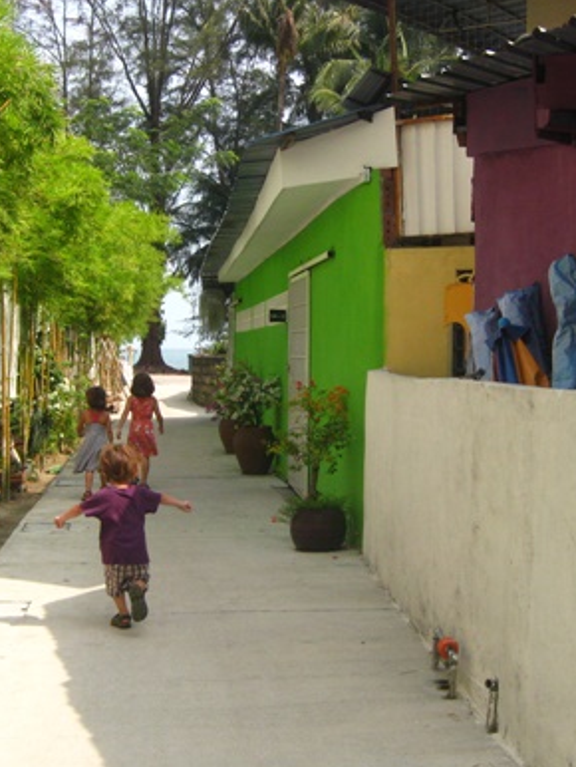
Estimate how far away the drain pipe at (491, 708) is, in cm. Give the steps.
Opposite edges: (491, 677), (491, 734)
Real span ~ 25.4 cm
Apparent span = 734 - 677 = 57 px
Focal length ~ 1240 px
Depth = focal length * real span / apparent span = 1240 * 25.4 / 57 = 552.6 cm
